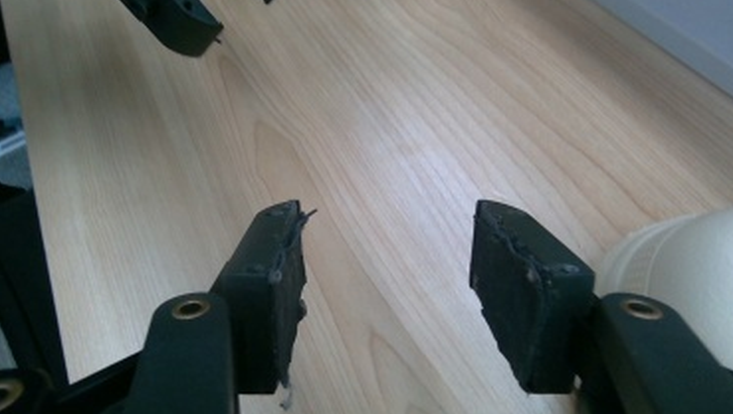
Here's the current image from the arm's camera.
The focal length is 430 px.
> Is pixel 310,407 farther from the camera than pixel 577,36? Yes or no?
No.
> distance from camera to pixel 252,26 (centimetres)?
26.6 centimeters.
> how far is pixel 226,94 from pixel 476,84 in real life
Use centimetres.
13.8 centimeters.
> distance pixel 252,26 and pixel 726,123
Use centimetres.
25.5 centimeters.
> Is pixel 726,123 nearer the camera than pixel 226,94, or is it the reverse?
Pixel 726,123.
